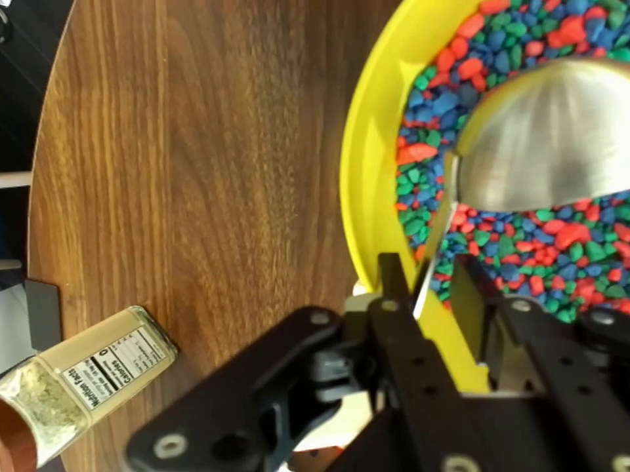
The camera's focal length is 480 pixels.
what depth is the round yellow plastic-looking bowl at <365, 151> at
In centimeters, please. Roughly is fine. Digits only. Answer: 17
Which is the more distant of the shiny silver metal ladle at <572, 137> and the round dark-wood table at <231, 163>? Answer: round dark-wood table
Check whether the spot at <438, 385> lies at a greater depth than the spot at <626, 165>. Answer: no
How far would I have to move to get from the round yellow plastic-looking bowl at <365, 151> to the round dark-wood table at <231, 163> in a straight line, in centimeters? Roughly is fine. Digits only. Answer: 10
